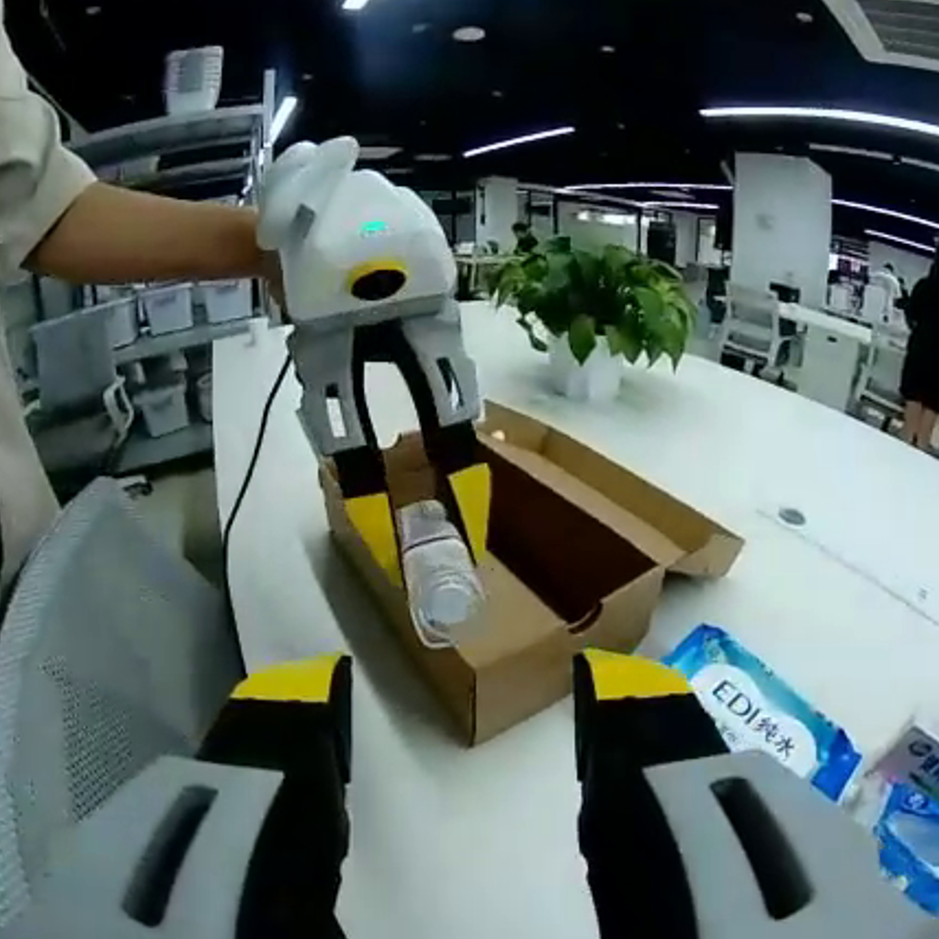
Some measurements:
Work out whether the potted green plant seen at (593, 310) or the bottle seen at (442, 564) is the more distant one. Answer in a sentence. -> As for the potted green plant seen at (593, 310) and the bottle seen at (442, 564), the farther away is the potted green plant.
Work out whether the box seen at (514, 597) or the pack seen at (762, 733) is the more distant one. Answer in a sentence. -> As for the box seen at (514, 597) and the pack seen at (762, 733), the farther away is the box.
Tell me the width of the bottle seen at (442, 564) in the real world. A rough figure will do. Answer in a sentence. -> The real-world width of the bottle seen at (442, 564) is close to 1 in.
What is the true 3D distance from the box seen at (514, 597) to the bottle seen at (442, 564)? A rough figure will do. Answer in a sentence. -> Measured point to point, the box seen at (514, 597) and the bottle seen at (442, 564) are 9 in apart.
